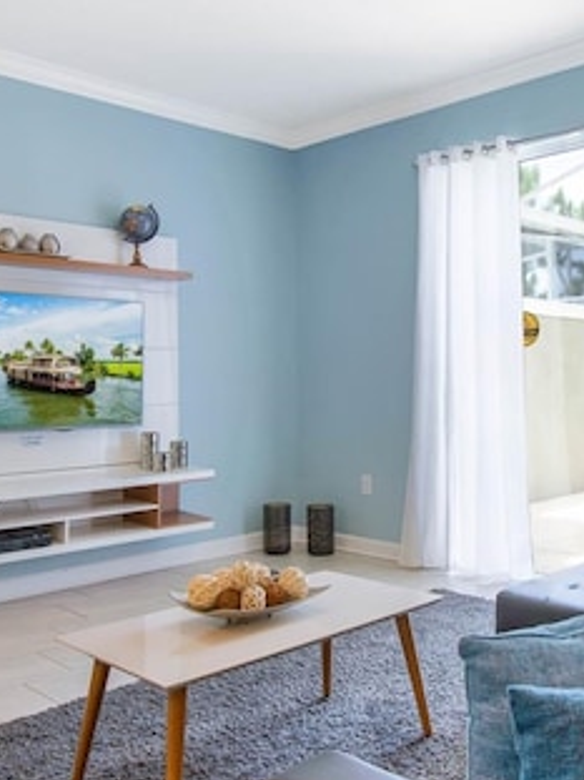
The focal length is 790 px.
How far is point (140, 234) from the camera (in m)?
4.39
